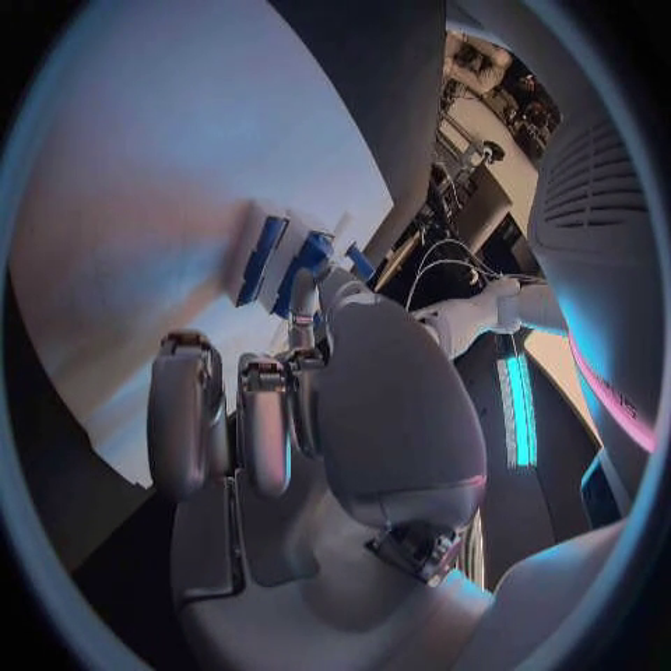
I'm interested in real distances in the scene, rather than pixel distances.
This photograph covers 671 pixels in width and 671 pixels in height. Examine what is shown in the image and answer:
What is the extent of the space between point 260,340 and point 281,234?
0.138m

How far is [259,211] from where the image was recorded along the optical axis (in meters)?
0.086

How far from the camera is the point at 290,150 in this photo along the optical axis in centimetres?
7.9

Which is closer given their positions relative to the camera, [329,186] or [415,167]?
[329,186]

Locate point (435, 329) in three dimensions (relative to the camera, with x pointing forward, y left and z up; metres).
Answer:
(0.375, -0.229, 0.010)

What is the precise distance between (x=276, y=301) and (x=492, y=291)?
0.535m

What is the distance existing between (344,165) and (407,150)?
0.423 ft

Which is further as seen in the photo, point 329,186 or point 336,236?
point 336,236

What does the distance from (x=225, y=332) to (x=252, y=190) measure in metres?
0.097

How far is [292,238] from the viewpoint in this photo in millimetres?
111

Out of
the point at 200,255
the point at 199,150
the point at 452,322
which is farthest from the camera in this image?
the point at 452,322

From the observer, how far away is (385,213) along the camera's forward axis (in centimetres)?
28.2

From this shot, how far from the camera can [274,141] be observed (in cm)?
6.9

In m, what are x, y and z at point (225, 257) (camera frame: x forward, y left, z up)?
(0.094, 0.060, 0.035)

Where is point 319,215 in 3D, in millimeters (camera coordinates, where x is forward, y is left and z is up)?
(144, 10, 79)

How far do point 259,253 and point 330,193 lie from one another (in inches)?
2.97

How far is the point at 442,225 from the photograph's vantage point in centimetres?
63.0

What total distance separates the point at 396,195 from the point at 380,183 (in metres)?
0.094

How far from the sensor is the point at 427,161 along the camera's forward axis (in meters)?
0.261

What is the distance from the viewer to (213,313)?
11.5 cm

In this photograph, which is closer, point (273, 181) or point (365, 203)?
point (273, 181)

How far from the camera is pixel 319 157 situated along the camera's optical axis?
0.318ft

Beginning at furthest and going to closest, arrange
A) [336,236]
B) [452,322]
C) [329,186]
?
[452,322]
[336,236]
[329,186]
